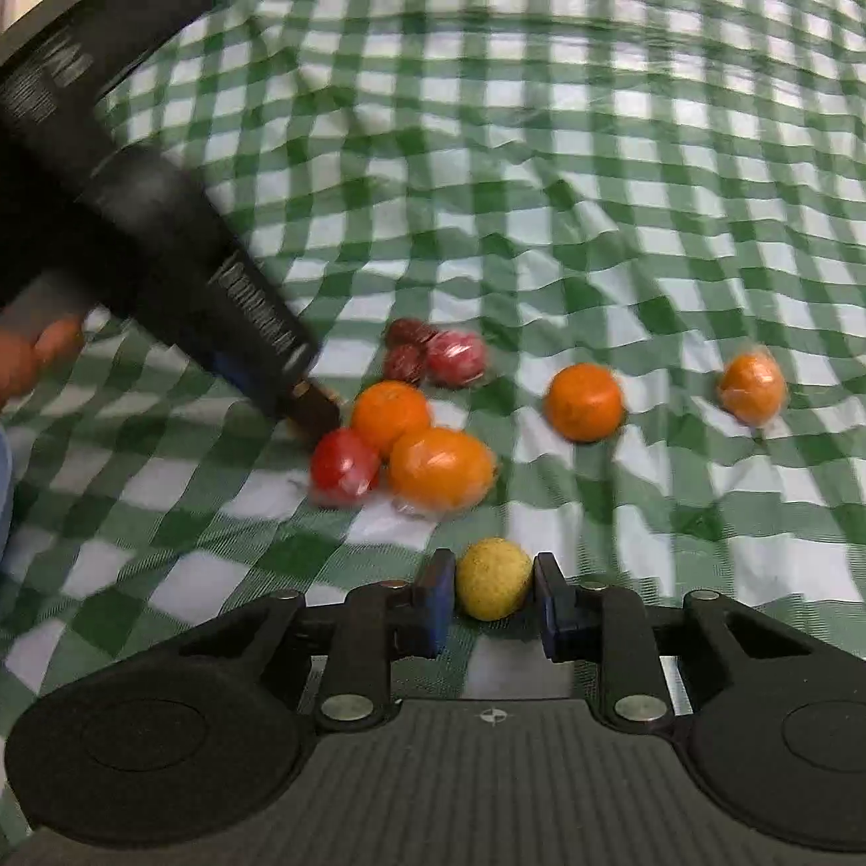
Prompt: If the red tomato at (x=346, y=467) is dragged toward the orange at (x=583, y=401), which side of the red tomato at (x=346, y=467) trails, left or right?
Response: left

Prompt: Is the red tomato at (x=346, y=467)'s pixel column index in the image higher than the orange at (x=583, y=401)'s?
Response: no

